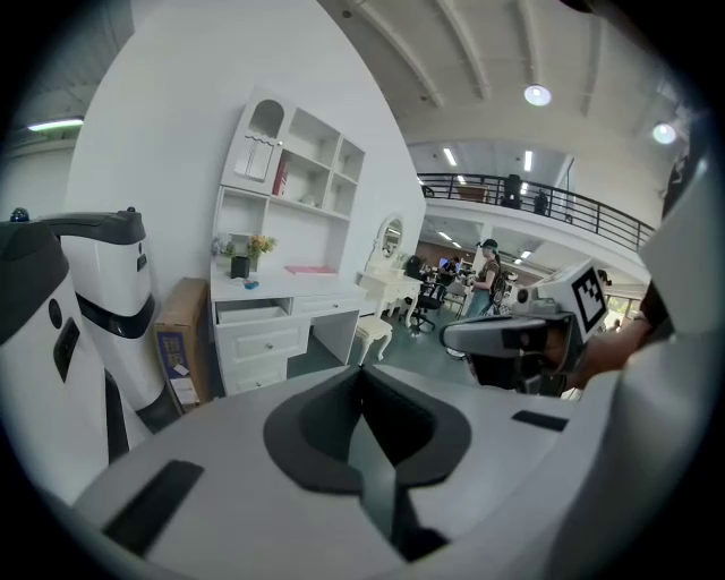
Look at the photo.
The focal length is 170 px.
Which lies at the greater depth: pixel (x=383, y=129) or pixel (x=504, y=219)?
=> pixel (x=504, y=219)
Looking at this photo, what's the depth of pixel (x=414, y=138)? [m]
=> ~3.46 m
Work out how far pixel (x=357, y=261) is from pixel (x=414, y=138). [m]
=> ~4.01 m
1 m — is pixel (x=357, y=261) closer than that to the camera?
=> no
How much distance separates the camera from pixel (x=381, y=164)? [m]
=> ~1.76 m
